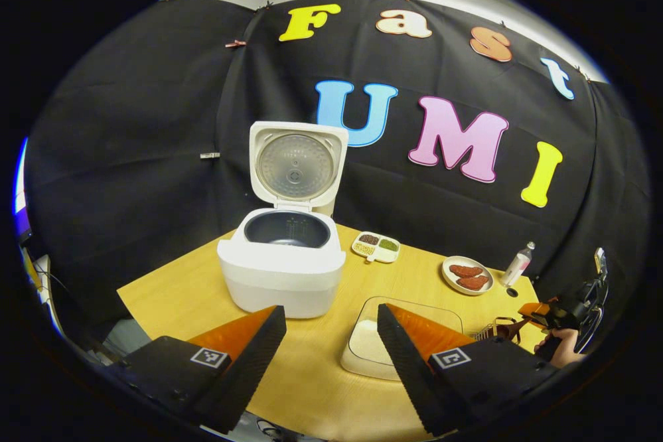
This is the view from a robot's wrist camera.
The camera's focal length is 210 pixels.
Q1. In this wrist-camera image, is the lid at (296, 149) closer to the camera than the white rice cooker or farther from it?
A1. farther

Q2. Quick check: is the lid too wide for fingers that open to 7 inches? Reply YES or NO.
A2. YES

Q3. To put the white rice cooker at the lid, which way in the frame must it move? Answer with up or down.
A3. up

